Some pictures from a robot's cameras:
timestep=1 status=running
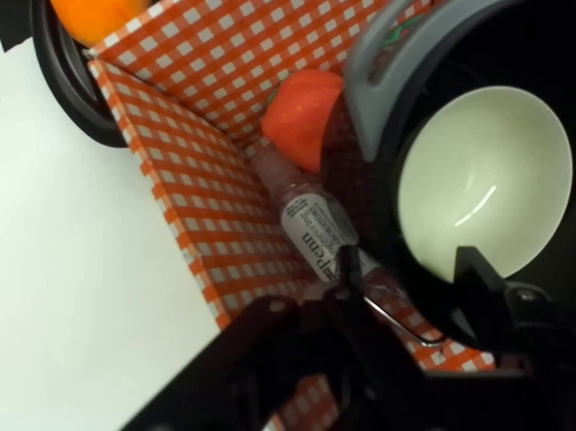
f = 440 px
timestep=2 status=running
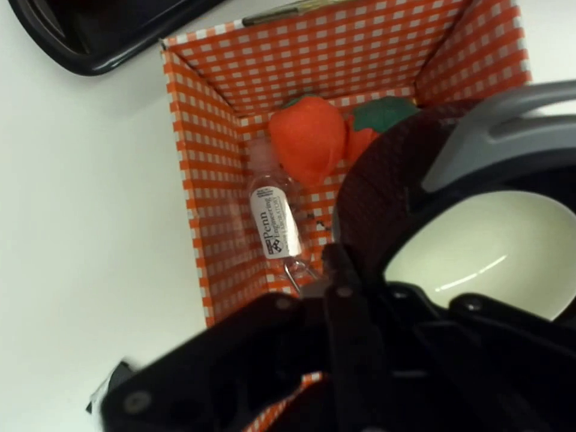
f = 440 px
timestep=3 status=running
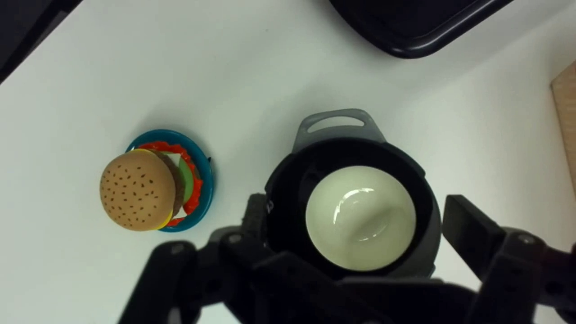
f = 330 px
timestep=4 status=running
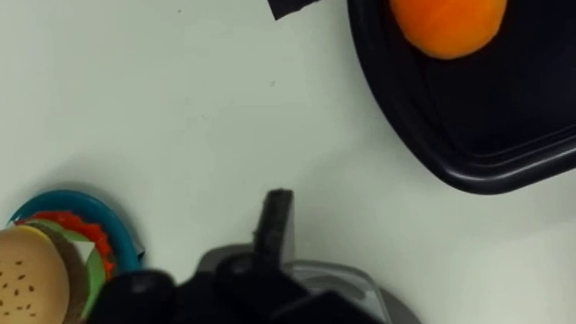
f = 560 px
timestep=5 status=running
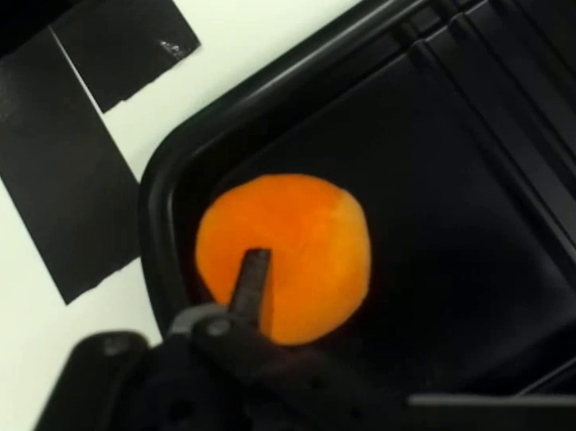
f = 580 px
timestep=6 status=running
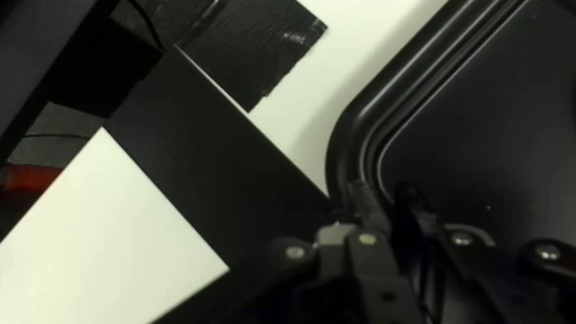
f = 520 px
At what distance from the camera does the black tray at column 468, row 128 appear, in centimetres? I'd estimate 19.8 cm.
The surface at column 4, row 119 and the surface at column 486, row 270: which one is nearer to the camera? The surface at column 486, row 270 is closer to the camera.
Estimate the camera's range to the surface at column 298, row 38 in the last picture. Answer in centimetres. Roughly 21.8 cm.
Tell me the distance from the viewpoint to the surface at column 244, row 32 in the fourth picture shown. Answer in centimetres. It's 32.3 cm away.
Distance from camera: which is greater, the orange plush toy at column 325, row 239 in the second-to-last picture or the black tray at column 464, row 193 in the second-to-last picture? the black tray
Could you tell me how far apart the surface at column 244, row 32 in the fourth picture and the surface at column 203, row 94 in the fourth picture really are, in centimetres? Roughly 4.4 cm in a straight line.
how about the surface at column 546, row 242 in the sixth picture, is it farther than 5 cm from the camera yes
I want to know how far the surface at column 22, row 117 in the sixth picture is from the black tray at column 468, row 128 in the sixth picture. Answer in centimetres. That's roughly 21.2 cm.
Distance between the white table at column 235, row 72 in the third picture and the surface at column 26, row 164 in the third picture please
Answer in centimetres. 25.7 cm
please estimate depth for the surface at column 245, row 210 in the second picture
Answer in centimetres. The camera is 31.3 cm from the surface at column 245, row 210 in the second picture.
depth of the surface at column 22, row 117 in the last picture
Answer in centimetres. The camera is 26.0 cm from the surface at column 22, row 117 in the last picture.
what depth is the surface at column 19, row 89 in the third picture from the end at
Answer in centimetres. Approximately 36.9 cm.
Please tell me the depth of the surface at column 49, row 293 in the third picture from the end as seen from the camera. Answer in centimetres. It's 29.5 cm away.
